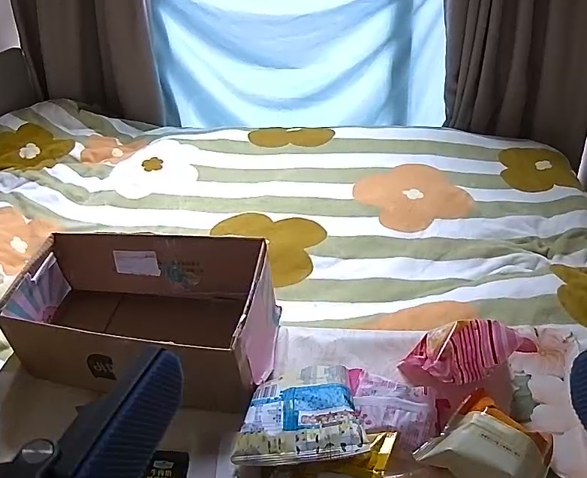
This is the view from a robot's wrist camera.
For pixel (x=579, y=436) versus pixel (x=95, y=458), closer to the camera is pixel (x=95, y=458).
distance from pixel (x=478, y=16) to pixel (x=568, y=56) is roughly 32.8 cm
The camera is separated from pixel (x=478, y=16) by 121.0 cm.
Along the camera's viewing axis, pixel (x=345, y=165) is 123.3 cm out.
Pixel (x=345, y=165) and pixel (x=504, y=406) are 89.2 cm apart.
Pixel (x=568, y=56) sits 119.4 cm from the camera.
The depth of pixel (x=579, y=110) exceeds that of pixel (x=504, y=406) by 82.1 cm.
